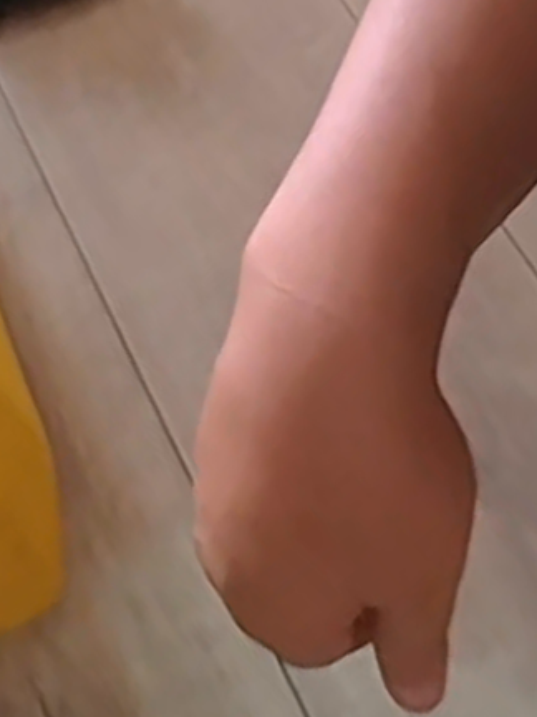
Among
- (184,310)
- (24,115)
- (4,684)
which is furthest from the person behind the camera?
(24,115)

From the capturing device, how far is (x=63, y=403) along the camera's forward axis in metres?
0.526

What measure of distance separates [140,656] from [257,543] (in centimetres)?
22.6

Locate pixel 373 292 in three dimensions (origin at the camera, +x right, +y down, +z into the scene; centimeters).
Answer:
(2.4, -1.6, 25.9)

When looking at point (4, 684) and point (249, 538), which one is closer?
point (249, 538)

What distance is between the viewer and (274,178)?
573 mm

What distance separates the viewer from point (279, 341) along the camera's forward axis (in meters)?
0.267

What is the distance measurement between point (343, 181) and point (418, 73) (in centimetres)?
3.3

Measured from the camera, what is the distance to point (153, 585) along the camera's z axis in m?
0.497

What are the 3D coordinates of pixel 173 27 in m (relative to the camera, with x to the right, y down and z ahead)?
(-0.055, -0.192, 0.628)

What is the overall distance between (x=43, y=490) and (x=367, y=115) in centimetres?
27.8

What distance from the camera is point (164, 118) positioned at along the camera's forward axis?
0.598 metres

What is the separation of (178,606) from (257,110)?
0.264 m

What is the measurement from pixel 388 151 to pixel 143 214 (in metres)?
0.317

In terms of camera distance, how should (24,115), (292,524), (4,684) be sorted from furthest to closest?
(24,115) → (4,684) → (292,524)

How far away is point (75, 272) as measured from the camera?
552 millimetres

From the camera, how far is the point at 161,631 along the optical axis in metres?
0.492

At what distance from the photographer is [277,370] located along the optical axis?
0.268 m

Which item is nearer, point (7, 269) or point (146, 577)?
point (146, 577)

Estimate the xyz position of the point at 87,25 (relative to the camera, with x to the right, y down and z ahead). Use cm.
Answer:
(-10.5, -19.2, 62.2)

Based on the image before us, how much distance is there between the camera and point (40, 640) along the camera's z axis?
489 mm

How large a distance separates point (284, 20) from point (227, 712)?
0.371m
